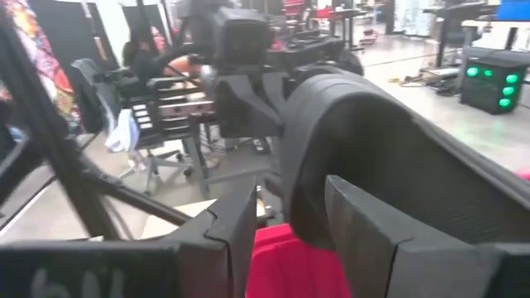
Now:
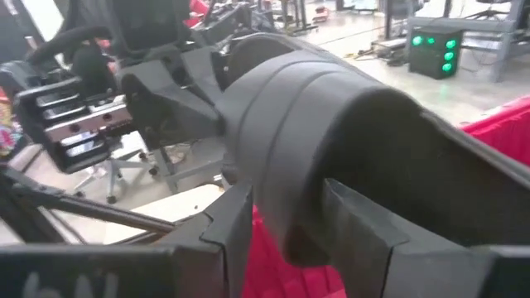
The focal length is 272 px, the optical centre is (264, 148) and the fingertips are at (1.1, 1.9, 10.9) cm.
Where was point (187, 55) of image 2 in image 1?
[266, 75]
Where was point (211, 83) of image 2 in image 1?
[281, 99]
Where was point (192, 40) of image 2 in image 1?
[269, 64]
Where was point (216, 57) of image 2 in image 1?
[286, 81]
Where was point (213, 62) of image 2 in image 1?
[283, 84]
